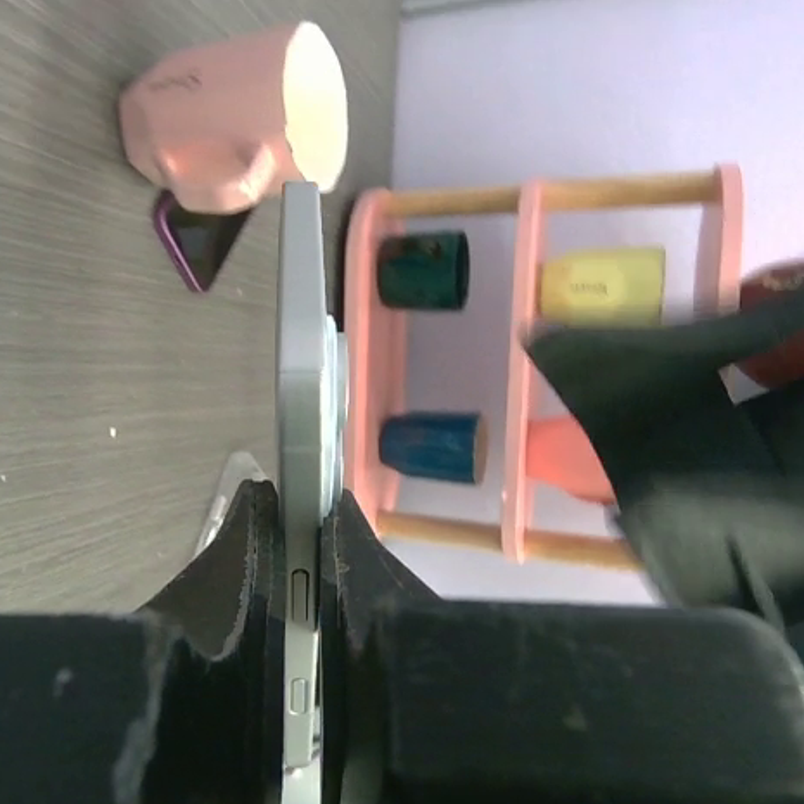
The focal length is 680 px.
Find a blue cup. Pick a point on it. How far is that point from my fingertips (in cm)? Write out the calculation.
Where the fingertips would meet: at (299, 495), depth ≈ 14.9 cm
Blue cup: at (431, 446), depth ≈ 73.2 cm
Forward = object depth - fingertip depth = 73.2 - 14.9 = 58.3 cm
Right of the fingertips ≈ 12.9 cm
Down from the fingertips ≈ 2.0 cm
Total distance = √(forward² + right² + down²) = √(58.3² + 12.9² + 2.0²) = 59.7 cm
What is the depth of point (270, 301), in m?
0.56
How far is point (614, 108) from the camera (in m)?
0.81
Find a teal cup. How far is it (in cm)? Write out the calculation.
Position in the image: (426, 270)
Edge pixels: (376, 271), (469, 271)
Apparent size = 469 - 376 = 93 px
Actual size ≈ 9.8 cm
Distance from the camera = focal length × actual size / apparent size = 680 × 9.8 / 93 = 71.7 cm
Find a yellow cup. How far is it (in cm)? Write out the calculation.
Position in the image: (599, 284)
Edge pixels: (542, 286), (664, 286)
Apparent size = 664 - 542 = 122 px
Actual size ≈ 10.9 cm
Distance from the camera = focal length × actual size / apparent size = 680 × 10.9 / 122 = 60.8 cm
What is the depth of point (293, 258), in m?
0.12
